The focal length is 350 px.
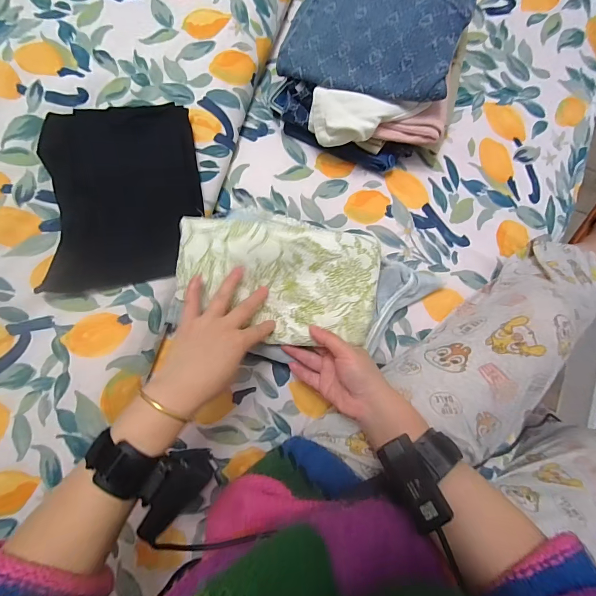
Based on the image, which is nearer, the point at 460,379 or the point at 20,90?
the point at 460,379

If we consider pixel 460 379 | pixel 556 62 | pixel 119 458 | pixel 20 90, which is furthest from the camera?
pixel 556 62

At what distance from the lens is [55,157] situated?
0.432 meters

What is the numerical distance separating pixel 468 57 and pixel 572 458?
0.622 metres

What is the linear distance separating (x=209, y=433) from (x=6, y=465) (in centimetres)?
22.2

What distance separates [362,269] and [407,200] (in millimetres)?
162

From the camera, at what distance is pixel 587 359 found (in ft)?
3.079

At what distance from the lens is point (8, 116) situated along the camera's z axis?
0.440m

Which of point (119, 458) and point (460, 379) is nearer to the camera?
point (119, 458)

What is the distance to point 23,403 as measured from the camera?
0.431 m

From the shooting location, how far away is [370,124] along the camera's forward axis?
431 millimetres

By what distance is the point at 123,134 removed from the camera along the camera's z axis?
16.71 inches

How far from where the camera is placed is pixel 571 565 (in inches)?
10.71

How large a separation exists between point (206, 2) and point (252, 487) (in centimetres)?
63.3

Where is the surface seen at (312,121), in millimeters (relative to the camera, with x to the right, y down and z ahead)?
(21, -245, 459)

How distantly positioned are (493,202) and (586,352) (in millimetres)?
703

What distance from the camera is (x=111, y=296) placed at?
1.494 feet

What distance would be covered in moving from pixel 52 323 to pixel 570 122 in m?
0.791

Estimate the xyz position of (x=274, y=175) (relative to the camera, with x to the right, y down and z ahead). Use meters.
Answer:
(-0.034, -0.183, 0.504)

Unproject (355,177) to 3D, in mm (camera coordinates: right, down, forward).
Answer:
(87, -182, 509)

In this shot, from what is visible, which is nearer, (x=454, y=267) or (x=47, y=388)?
(x=47, y=388)

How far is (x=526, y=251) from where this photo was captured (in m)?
0.508

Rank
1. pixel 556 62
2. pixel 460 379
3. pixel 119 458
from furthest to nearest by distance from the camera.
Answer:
pixel 556 62
pixel 460 379
pixel 119 458
